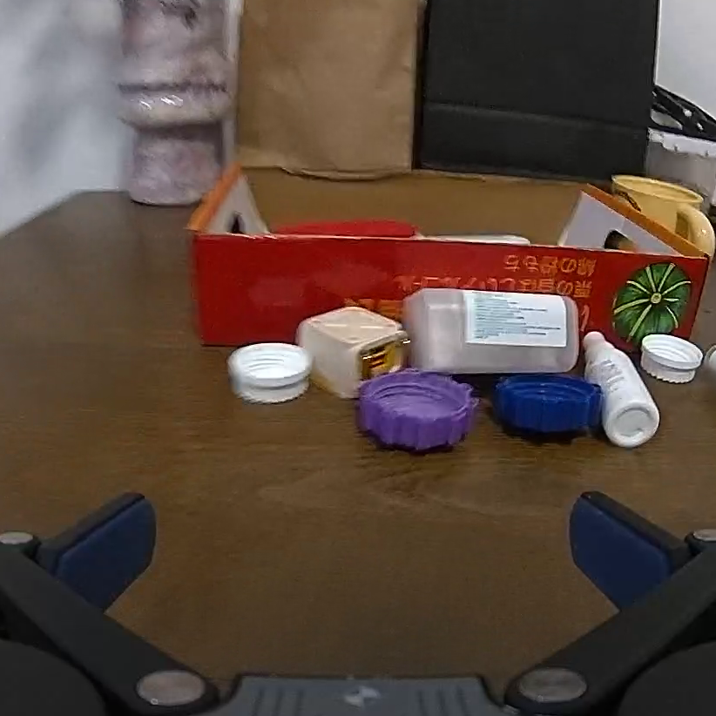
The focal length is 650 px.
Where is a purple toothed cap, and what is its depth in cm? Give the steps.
Position in the image: (418, 411)
Endpoints: (358, 401), (470, 419)
Apparent span = √((470 − 358)² + (419 − 401)²) = 113 px
Actual span ≈ 5.2 cm
Depth = focal length × actual span ÷ apparent span = 650 × 5.2 ÷ 113 = 29.9 cm
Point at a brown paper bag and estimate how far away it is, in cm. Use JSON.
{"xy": [326, 61], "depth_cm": 68.1}
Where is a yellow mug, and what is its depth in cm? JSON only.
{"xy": [674, 206], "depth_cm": 55.3}
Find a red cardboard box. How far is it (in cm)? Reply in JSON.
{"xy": [259, 281], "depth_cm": 37.4}
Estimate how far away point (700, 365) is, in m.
0.397
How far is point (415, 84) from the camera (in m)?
0.680
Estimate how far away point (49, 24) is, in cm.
71.8
